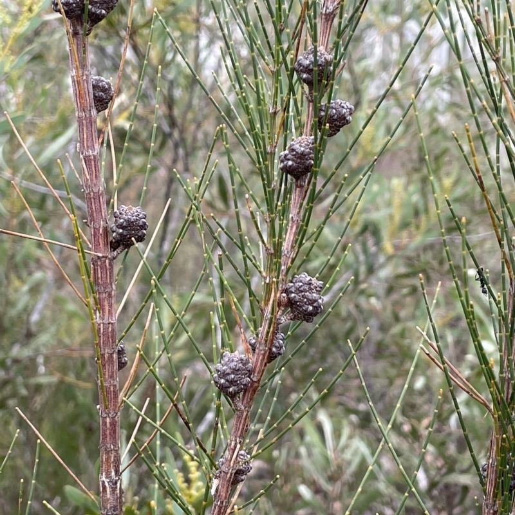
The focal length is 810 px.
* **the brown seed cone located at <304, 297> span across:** 1.5 centimeters
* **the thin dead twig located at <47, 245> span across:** 0.1 centimeters
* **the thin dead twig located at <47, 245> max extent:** 4.5 centimeters
